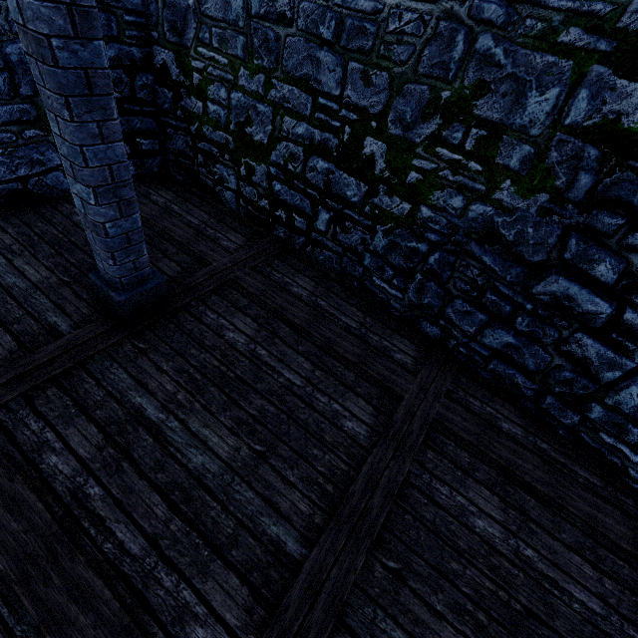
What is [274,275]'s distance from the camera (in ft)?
14.9

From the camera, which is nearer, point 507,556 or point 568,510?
point 507,556

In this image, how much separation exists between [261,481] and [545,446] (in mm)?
3041

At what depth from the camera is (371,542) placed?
2465mm

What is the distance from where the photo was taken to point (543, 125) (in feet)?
8.92

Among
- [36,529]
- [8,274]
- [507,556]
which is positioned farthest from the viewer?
[8,274]

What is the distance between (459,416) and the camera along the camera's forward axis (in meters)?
3.45

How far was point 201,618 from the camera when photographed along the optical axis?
6.62 feet

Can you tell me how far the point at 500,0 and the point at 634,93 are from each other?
124cm

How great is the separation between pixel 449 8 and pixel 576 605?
4.94m

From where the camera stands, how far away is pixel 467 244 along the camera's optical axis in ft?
11.7

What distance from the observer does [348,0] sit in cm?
307

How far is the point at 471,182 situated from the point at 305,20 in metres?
2.45

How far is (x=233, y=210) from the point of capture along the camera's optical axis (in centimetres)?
549

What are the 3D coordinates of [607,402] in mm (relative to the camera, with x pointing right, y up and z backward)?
(2848, -822, -3148)

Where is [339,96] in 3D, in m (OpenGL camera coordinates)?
(0.23, 2.49, -3.56)

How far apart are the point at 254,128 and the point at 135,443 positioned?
162 inches

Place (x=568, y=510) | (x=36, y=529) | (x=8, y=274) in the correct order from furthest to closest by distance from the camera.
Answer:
(x=8, y=274), (x=568, y=510), (x=36, y=529)

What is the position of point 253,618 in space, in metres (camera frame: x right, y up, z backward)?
(-0.42, -1.94, -2.06)

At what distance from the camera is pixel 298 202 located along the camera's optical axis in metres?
4.62

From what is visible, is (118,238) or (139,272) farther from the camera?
(139,272)

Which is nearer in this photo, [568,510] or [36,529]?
[36,529]

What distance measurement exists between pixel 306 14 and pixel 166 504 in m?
4.79
